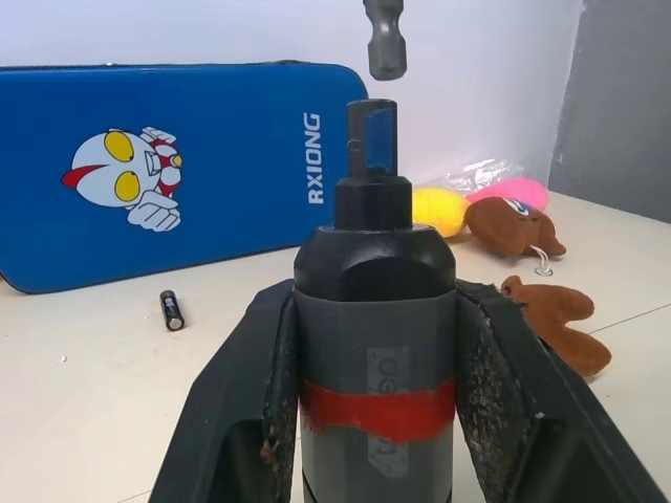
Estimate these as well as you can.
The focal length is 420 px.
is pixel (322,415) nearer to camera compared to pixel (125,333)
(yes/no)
yes

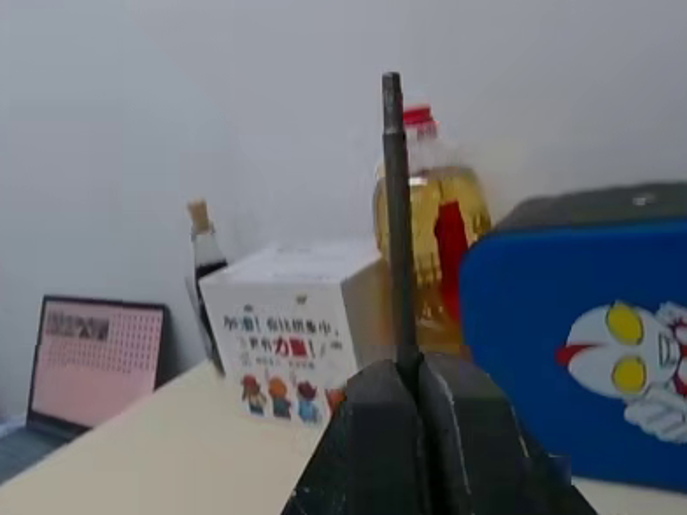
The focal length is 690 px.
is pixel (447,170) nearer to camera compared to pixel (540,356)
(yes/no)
no

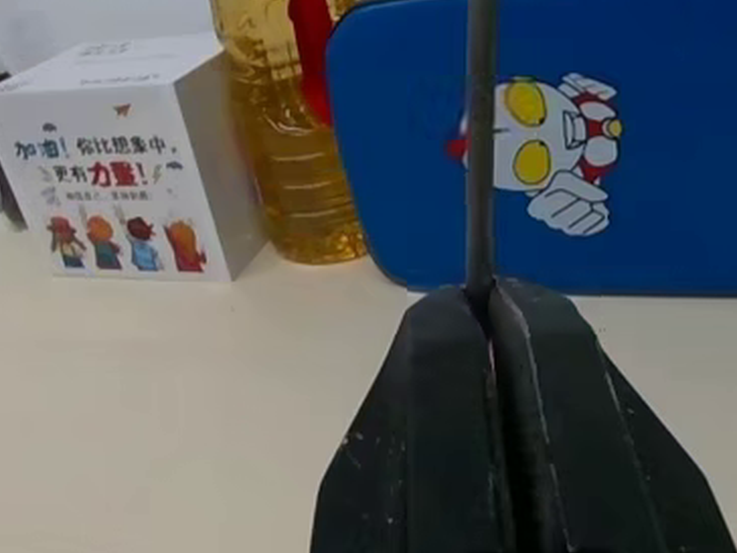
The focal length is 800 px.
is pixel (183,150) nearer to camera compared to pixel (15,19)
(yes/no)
yes

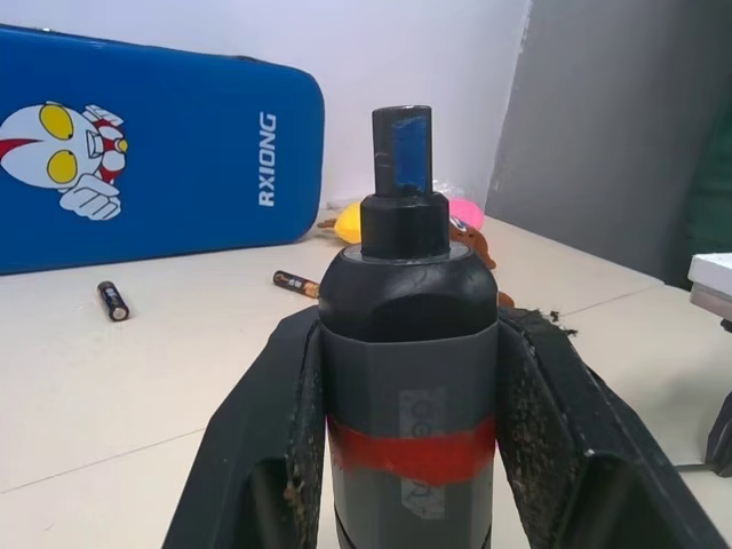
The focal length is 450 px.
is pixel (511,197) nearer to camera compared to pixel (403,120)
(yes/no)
no

